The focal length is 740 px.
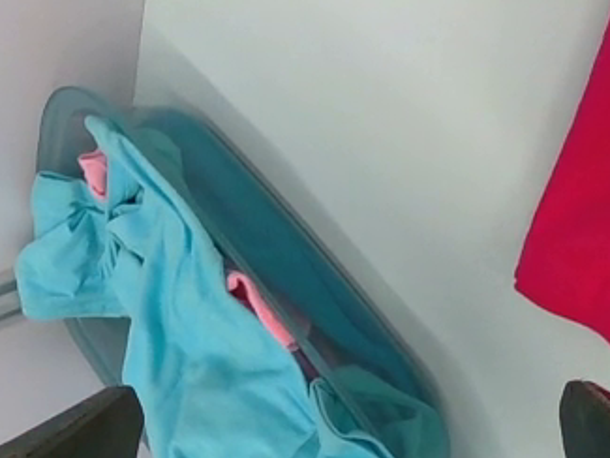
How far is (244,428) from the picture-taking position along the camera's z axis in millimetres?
375

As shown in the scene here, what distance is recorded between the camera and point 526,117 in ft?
1.019

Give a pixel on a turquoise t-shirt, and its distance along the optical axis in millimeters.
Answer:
(216, 421), 384 millimeters

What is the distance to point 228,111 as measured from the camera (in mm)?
475

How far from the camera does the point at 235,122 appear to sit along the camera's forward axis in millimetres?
472

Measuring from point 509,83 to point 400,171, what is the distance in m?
0.081

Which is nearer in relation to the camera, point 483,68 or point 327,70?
point 483,68

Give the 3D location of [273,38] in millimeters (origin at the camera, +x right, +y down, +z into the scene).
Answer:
(-17, -104, 419)

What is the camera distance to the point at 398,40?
352 millimetres

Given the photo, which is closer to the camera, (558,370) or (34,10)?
(558,370)

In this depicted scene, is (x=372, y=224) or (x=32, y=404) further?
(x=32, y=404)

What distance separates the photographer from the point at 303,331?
37.8 cm

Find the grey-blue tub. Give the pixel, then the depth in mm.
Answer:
(284, 243), 419 mm

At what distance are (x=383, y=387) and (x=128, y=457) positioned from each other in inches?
9.79

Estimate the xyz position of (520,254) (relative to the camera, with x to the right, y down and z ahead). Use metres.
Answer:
(0.099, 0.012, 0.332)

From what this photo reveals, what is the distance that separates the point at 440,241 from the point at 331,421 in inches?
4.24

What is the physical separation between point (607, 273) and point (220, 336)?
205 millimetres

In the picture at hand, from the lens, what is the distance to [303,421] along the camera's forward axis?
0.372 meters

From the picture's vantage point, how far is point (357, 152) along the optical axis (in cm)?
39.7
